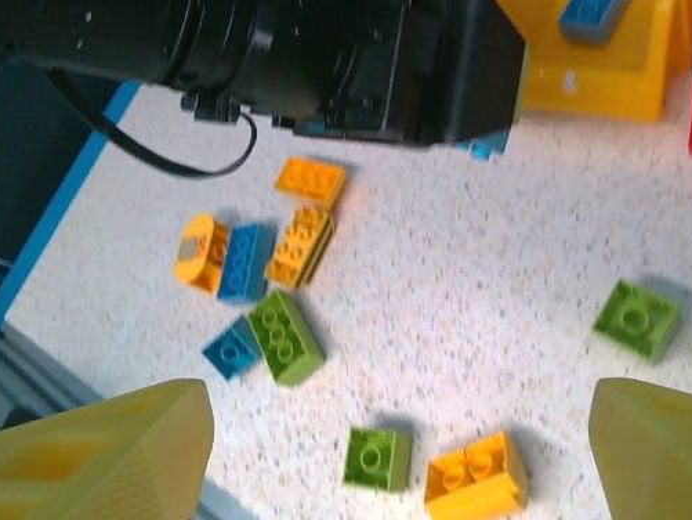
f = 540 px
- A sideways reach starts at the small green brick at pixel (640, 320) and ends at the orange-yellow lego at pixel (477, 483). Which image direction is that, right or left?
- Left.
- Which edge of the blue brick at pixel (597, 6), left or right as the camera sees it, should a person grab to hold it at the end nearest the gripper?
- Left.
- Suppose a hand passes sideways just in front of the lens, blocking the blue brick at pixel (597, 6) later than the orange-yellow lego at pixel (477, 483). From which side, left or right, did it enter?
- Left.
